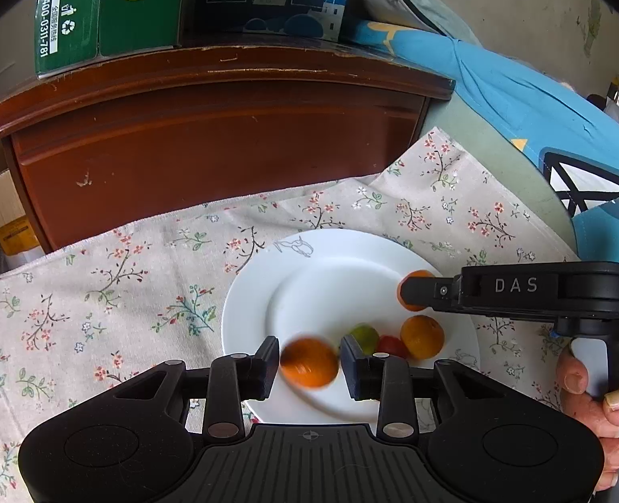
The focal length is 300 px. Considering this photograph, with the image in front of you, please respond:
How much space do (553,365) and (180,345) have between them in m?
0.353

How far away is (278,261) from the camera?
0.246 metres

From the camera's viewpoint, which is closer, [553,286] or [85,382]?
[553,286]

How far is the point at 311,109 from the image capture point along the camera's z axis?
263 millimetres

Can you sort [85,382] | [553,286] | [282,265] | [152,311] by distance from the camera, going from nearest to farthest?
1. [553,286]
2. [85,382]
3. [152,311]
4. [282,265]

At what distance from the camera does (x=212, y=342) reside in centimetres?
19.8

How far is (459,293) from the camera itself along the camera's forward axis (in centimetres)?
12.8

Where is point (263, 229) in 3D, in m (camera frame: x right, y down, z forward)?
(-0.043, -0.020, 0.275)

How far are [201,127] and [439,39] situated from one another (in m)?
0.330

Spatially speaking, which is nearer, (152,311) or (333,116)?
(152,311)

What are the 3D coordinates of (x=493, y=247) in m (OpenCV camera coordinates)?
(0.210, -0.008, 0.296)

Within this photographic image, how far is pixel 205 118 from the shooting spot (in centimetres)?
22.2

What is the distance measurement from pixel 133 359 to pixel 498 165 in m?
0.392

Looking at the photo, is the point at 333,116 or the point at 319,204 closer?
the point at 333,116

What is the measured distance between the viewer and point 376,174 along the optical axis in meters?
0.367

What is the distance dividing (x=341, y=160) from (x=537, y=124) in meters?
0.227

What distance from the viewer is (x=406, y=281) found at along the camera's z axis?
0.188 metres

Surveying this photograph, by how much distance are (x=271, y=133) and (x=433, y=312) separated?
219mm

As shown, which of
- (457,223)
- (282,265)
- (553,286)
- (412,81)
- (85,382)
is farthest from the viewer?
(457,223)

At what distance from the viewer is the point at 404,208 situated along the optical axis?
34.9 centimetres

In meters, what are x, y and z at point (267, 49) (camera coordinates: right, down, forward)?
(-0.032, -0.155, 0.189)

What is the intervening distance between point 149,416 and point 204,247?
0.205 metres

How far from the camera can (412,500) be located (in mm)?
36
